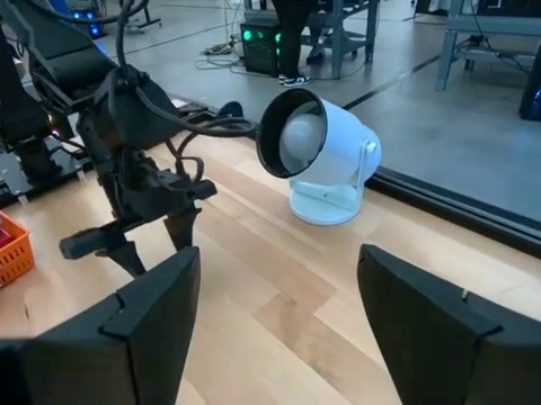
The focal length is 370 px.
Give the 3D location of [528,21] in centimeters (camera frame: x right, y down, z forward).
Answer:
(172.6, -121.6, 254.0)

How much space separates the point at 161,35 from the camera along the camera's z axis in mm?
5248

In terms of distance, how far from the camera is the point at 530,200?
1871mm

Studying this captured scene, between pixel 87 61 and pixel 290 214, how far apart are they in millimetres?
328

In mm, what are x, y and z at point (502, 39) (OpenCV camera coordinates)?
(1769, -1248, 2882)

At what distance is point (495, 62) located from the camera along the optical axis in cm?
296.3

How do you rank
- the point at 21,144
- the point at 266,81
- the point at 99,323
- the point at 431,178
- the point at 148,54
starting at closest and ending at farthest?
the point at 99,323 → the point at 21,144 → the point at 431,178 → the point at 266,81 → the point at 148,54

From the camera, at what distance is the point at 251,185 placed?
24.42 inches

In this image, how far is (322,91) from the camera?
3280mm

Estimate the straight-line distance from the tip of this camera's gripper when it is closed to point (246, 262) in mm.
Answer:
371

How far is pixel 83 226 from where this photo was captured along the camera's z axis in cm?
56.0

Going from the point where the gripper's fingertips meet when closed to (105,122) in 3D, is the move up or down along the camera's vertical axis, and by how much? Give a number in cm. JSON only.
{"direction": "up", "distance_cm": 9.2}

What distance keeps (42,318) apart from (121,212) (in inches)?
6.83

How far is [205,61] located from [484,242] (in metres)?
4.36

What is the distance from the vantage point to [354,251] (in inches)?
18.81

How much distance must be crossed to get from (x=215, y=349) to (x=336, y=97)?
304.0 cm

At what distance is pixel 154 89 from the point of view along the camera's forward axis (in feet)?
1.10

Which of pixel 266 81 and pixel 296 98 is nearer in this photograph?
pixel 296 98

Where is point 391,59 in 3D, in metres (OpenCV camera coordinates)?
(1.256, -1.498, 3.868)

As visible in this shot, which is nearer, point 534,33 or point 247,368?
point 247,368

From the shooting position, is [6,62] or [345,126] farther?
[6,62]

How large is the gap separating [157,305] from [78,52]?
0.39 meters

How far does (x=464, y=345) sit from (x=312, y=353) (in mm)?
328

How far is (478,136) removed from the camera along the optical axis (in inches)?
95.61

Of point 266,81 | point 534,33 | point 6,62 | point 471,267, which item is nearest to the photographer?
point 471,267

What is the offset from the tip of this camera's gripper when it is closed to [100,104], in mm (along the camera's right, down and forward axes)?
(-164, -111, 225)

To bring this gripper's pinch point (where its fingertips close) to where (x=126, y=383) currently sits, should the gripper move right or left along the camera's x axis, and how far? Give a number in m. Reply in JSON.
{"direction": "left", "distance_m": 0.027}
